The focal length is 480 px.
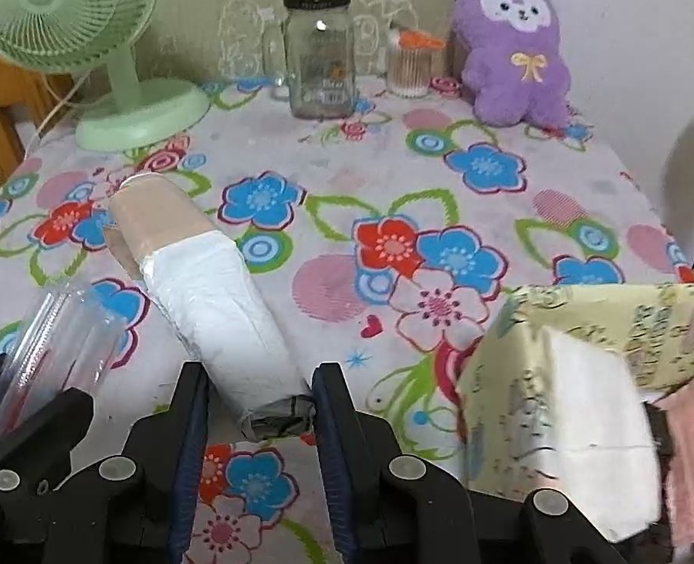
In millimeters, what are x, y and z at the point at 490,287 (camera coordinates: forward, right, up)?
(333, 104, -4)

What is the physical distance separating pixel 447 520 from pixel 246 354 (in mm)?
64

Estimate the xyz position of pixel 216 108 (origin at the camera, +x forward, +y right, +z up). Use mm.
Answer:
(538, -155, 212)

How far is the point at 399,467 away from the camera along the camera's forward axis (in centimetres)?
8.1

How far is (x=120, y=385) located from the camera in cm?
27.0

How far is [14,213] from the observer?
1.301ft

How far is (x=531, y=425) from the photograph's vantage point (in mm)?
155

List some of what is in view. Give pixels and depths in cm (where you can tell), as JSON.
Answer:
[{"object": "fuzzy purple plush", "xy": [519, 46], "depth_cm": 46.2}, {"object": "flowered worktop", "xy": [418, 208], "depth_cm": 39.6}, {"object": "pale yellow fabric bin", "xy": [519, 348], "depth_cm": 17.8}, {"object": "glass jar", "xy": [322, 54]}]

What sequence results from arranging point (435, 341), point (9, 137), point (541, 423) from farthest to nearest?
point (9, 137) → point (435, 341) → point (541, 423)

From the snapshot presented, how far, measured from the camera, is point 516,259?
354mm

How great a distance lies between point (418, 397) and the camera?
273 mm

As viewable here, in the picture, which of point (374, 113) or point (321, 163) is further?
point (374, 113)

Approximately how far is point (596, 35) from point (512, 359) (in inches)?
24.27

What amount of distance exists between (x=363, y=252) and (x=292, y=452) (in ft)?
0.54

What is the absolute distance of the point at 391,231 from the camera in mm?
375

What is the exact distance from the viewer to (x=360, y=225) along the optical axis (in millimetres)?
379

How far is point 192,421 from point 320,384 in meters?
0.03
